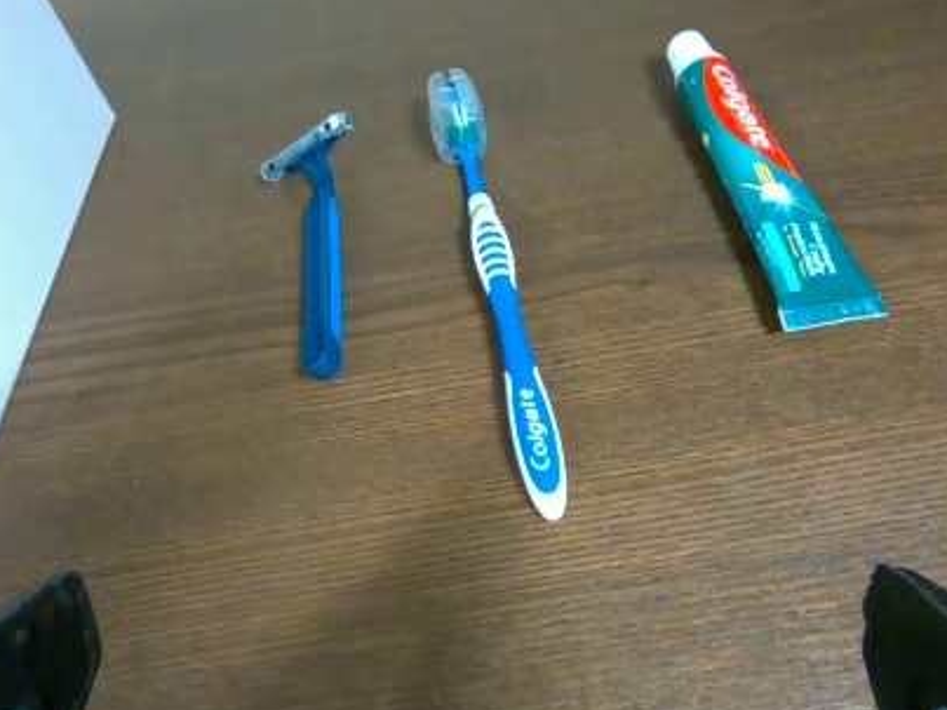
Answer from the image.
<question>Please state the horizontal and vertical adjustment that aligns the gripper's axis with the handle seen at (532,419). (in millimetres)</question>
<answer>right: 21 mm; down: 48 mm</answer>
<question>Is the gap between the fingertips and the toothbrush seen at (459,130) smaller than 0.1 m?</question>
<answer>no</answer>
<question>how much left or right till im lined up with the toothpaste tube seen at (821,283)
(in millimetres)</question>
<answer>right: 115 mm</answer>
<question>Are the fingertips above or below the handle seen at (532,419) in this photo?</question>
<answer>below</answer>
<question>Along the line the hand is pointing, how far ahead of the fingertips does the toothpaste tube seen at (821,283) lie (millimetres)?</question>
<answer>around 158 mm</answer>
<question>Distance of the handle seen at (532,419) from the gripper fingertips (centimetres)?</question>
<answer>around 13.8 cm</answer>
